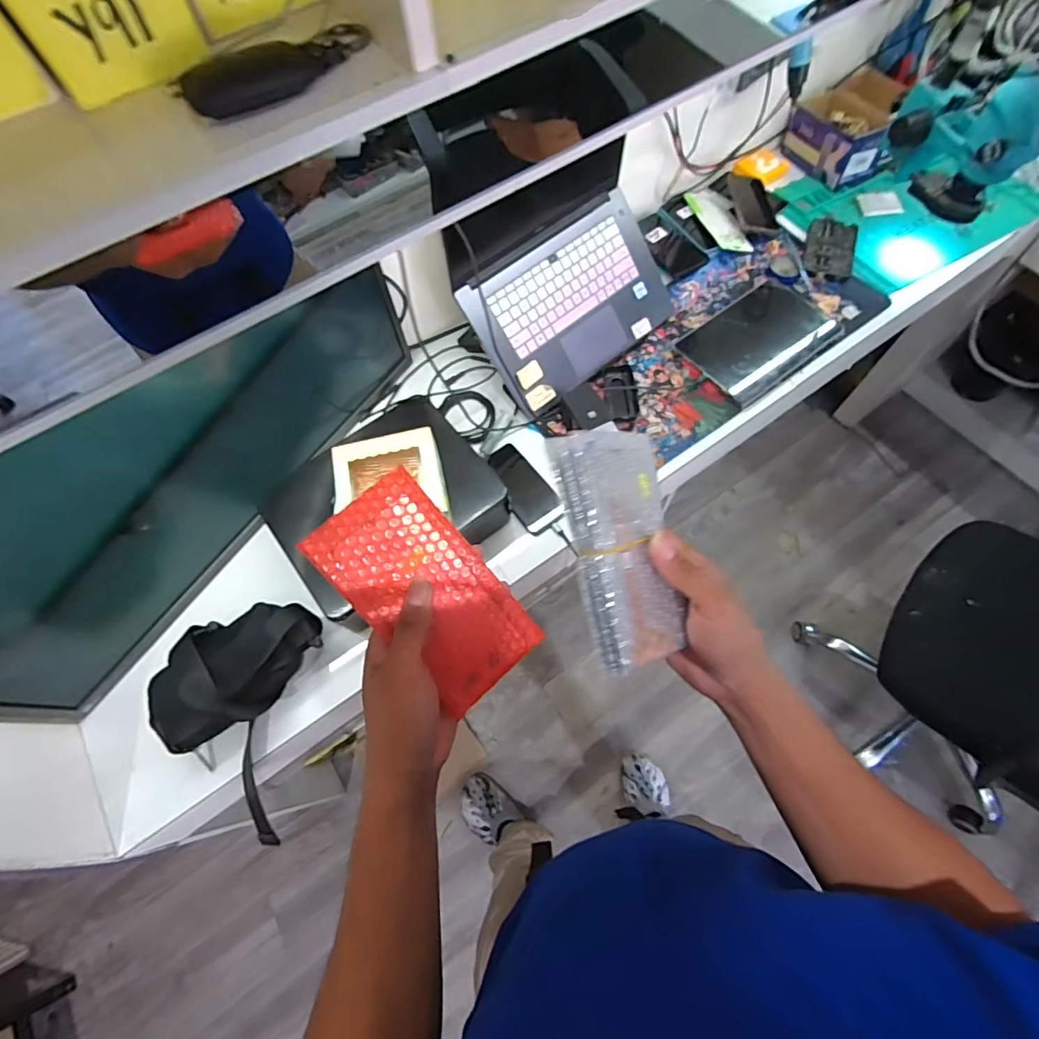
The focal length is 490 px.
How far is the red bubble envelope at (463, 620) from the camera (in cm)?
35.7
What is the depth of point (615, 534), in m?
0.35
